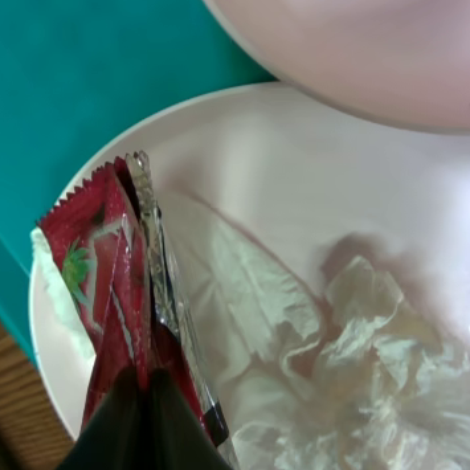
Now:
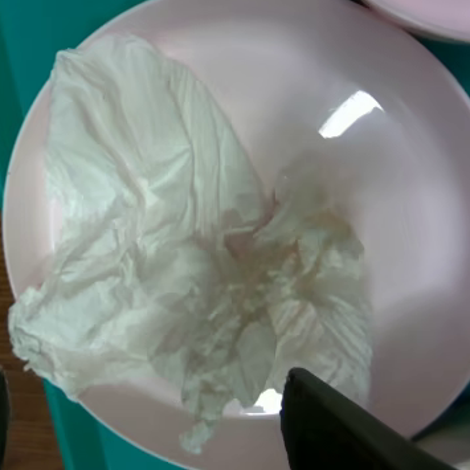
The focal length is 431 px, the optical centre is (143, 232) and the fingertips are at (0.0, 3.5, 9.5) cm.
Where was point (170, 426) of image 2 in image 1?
out of view
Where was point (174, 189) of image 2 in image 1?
[210, 327]
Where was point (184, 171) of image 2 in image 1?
[214, 303]
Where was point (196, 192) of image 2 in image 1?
[238, 315]
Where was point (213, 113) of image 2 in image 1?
[224, 231]
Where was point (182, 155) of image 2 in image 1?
[206, 286]
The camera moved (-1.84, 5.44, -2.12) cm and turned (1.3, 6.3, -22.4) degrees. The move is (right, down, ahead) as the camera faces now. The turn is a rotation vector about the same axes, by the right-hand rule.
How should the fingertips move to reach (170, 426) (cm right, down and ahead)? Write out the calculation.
In image 1: out of view, so can't triangulate
Depth by eye ≈ 18.9 cm
Right of the camera = (x − centre x) × depth ÷ focal length = (170 − 143) × 18.9 ÷ 431 = 1.2 cm
Down from the camera = (y − centre y) × depth ÷ focal length = (426 − 232) × 18.9 ÷ 431 = 8.5 cm
Offset = (right, down, depth) − fingertips = (1.2, 8.5, 18.9) − (0.0, 3.5, 9.5) = (1.2, 5.0, 9.4) cm
Between the fingers? no
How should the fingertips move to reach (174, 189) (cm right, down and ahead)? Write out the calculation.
In image 1: (210, 327)
Lens distortion: small
Corrected for the turn = (210, 327) rotated by (-1.3, -6.3, 22.4) degrees = (121, 346)
Disparity in y = 346 − 189 = 157 px
Pixels from centre = 346 − 232 = 114 px
Depth = (focal length × move down − pixels from centre × move ahead) ÷ disparity = (431 × 5.44 − 114 × (-2.12)) ÷ 157 = (2344.64 − (-241.68)) ÷ 157 = 2586.32 ÷ 157 = 16.5 cm
Right of the camera = (x − centre x) × depth ÷ focal length = (174 − 143) × 16.5 ÷ 431 = 1.2 cm
Down from the camera = (y − centre y) × depth ÷ focal length = (189 − 232) × 16.5 ÷ 431 = -1.6 cm
Offset = (right, down, depth) − fingertips = (1.2, -1.6, 16.5) − (0.0, 3.5, 9.5) = (1.2, -5.1, 7.0) cm
Between the fingers? no
